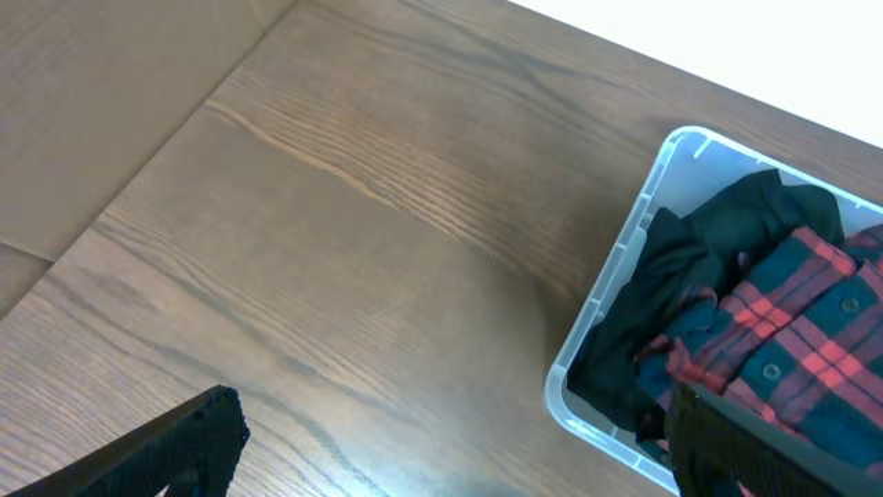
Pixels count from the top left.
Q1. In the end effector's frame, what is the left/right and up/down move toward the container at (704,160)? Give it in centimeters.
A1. Aligning the claw with the container at (704,160) in the gripper frame takes 22.6 cm right and 2.9 cm down.

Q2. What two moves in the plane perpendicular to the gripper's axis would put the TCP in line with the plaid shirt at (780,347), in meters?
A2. The in-plane displacement from the gripper axis to the plaid shirt at (780,347) amounts to 0.234 m right and 0.125 m down.

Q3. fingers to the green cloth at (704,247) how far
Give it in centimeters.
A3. Close to 33.1 cm.

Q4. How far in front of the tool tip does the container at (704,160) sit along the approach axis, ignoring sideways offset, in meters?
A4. Looks like 0.313 m.

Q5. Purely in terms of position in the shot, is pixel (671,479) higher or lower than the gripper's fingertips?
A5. Pixel (671,479) is lower in the shot.

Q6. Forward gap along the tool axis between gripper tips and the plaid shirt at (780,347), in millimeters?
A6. That'd be 178 mm.

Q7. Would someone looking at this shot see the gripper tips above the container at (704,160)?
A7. No.

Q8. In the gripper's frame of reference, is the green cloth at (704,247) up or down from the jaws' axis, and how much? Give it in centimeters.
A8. The gripper's vertical error to the green cloth at (704,247), expressed in its own frame, is 8.2 cm down.

